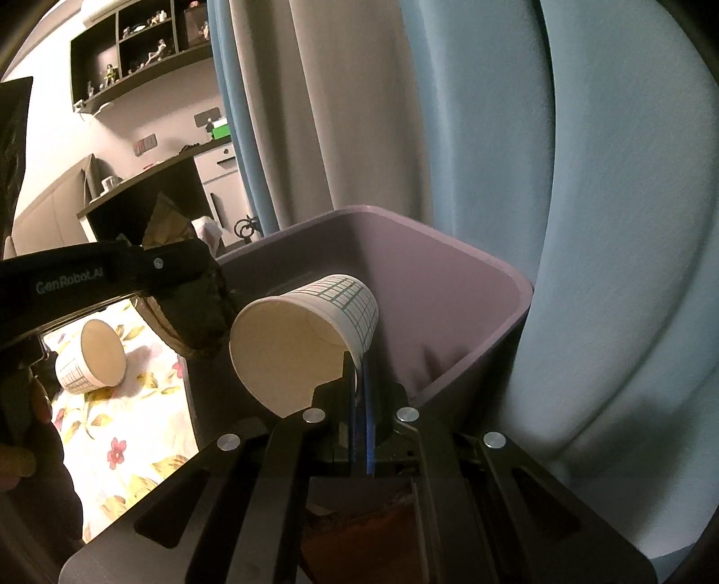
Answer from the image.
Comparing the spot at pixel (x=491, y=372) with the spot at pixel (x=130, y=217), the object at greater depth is the spot at pixel (x=130, y=217).
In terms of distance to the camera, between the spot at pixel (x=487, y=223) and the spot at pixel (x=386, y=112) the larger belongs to the spot at pixel (x=386, y=112).
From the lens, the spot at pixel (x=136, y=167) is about 1265 millimeters away.
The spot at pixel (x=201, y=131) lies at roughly 1388 millimeters from the camera.
